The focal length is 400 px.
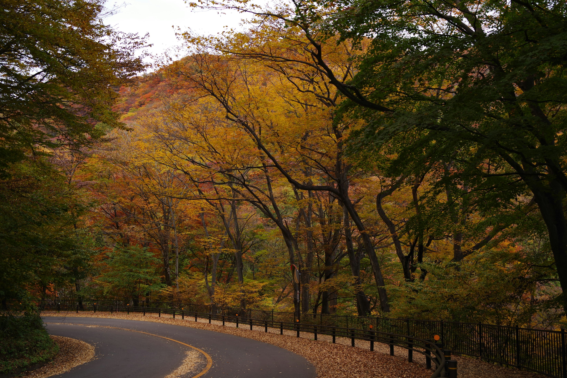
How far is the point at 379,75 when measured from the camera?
30.8 feet

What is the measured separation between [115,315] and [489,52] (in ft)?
107

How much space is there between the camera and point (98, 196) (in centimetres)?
3630

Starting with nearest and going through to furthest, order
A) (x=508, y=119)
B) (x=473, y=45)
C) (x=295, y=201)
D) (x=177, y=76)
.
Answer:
1. (x=508, y=119)
2. (x=473, y=45)
3. (x=177, y=76)
4. (x=295, y=201)

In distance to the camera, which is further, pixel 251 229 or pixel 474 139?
pixel 251 229

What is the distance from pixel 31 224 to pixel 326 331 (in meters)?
13.3

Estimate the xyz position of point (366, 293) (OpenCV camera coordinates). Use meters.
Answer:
(5.43, 6.87, 26.40)

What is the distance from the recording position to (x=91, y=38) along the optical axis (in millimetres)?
11504

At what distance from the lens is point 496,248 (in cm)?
1820

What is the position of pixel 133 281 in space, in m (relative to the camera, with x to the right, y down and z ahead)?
(-13.13, 8.11, 35.13)

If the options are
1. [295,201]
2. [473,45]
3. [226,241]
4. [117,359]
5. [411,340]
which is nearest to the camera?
[473,45]

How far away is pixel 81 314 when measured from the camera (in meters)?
33.1

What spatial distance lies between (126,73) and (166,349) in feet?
34.5

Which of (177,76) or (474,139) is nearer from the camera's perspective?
(474,139)

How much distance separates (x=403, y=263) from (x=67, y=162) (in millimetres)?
26048

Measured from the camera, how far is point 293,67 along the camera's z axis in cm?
1840

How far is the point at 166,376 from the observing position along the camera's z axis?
429 inches

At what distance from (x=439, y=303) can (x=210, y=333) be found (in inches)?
485

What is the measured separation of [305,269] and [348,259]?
24.4 ft

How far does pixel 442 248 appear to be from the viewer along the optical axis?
72.1ft

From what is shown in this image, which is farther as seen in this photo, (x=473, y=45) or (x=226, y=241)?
(x=226, y=241)

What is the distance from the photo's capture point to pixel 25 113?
1045 cm

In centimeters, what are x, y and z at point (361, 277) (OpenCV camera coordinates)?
(494, 566, 2554)
